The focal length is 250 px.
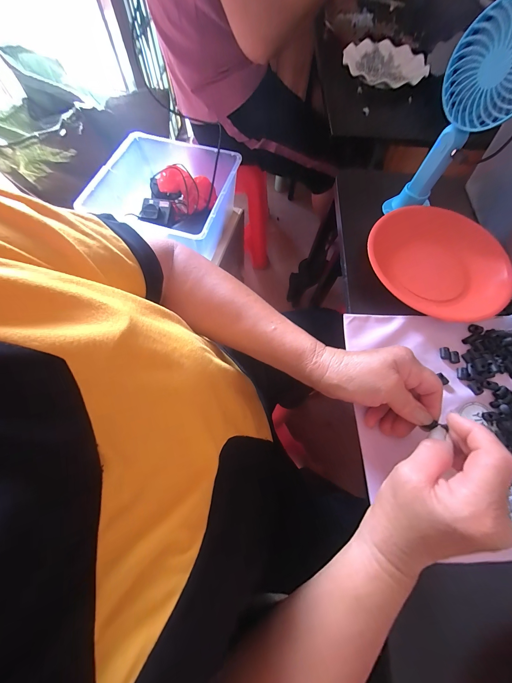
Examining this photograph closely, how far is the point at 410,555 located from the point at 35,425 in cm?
26.5

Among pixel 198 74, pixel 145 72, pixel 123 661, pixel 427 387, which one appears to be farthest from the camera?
pixel 145 72

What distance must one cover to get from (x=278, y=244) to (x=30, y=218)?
133.0cm

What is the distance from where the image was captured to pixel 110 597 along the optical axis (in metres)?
0.131

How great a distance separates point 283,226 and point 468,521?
144.5 centimetres

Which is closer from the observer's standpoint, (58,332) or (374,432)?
(58,332)

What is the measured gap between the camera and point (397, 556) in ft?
0.639

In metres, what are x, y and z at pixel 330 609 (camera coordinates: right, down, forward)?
(0.060, 0.217, 0.204)

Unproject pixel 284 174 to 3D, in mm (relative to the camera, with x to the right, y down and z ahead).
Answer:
(102, -607, 916)

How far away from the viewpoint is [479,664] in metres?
0.240

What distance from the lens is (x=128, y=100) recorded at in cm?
87.0

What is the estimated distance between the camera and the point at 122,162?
0.713 meters

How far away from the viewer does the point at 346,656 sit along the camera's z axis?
19.2cm

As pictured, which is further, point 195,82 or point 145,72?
point 145,72

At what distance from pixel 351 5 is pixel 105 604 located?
1.318 metres

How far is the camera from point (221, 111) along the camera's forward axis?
2.311 ft

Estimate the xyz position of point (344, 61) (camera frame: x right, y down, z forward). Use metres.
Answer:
(0.198, -0.626, 0.566)

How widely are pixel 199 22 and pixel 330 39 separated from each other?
378 millimetres

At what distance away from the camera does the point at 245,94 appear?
0.694 m

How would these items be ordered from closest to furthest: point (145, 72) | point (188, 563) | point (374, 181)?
point (188, 563)
point (374, 181)
point (145, 72)

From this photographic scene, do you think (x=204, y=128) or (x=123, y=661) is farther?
(x=204, y=128)

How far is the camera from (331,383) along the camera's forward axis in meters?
0.246

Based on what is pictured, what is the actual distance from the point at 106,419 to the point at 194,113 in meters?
0.898
